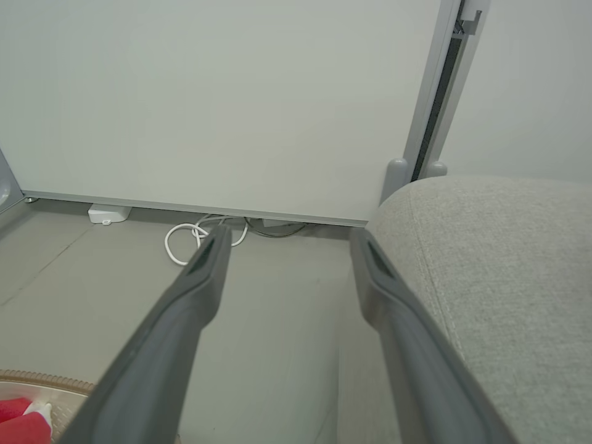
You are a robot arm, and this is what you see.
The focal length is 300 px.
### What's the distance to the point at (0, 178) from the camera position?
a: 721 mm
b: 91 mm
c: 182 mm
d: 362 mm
a

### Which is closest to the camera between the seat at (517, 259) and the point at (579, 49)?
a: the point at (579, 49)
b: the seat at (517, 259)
b

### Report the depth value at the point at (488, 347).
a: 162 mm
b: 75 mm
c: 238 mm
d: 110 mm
a

